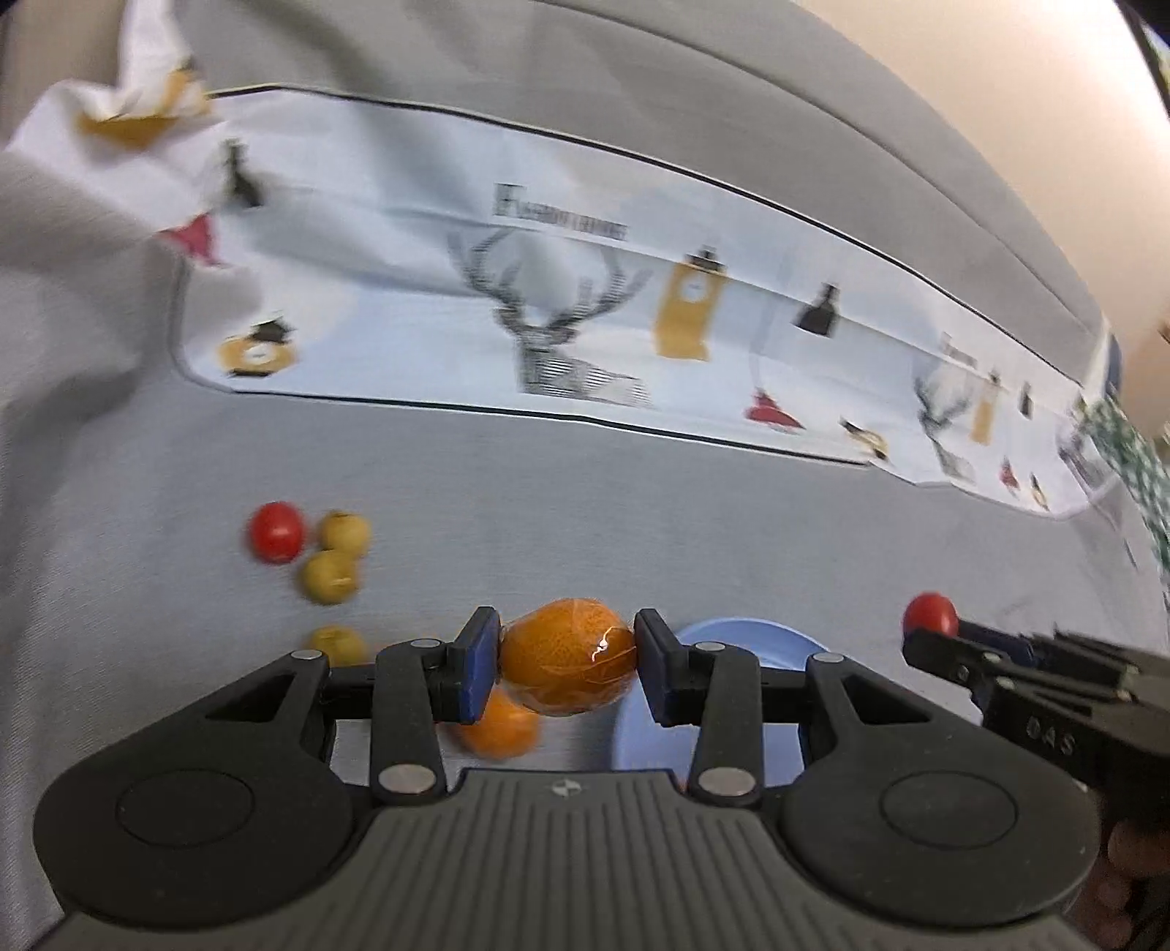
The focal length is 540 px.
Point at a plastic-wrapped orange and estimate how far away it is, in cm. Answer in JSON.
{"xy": [567, 658], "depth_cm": 12.9}
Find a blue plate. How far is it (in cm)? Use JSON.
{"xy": [643, 744], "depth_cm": 25.1}
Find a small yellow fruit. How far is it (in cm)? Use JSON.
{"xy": [330, 573], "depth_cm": 24.0}
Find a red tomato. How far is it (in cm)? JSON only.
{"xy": [278, 526], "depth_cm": 24.5}
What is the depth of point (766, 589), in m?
0.370
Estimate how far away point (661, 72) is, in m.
0.380
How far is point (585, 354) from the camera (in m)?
0.493
